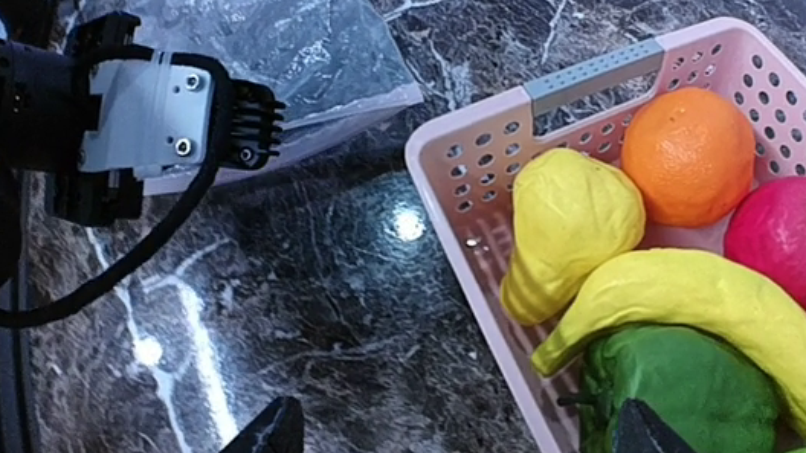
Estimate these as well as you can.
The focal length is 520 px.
Operator: If the yellow banana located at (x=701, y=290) were removed, would the number of items to the right of the gripper, from the camera's view, go down?
Robot: yes
Operator: Which side edge of the image is the yellow banana not close to, right or left?
Robot: left
Operator: In a 180-degree rotated copy of this photo, is the gripper to the right of the red round fruit located at (x=796, y=231)?
Robot: yes
